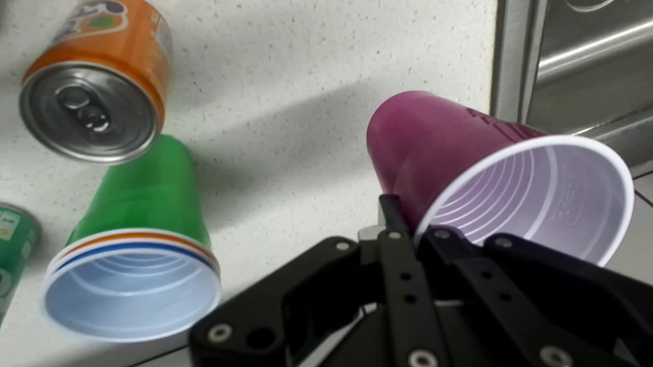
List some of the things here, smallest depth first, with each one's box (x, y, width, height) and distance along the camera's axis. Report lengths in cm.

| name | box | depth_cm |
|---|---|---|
| orange soda can | [19, 0, 153, 164] | 16.4 |
| green plastic cup | [44, 135, 177, 207] | 25.5 |
| green soda can | [0, 202, 41, 123] | 30.0 |
| metal sink | [491, 0, 162, 176] | 38.9 |

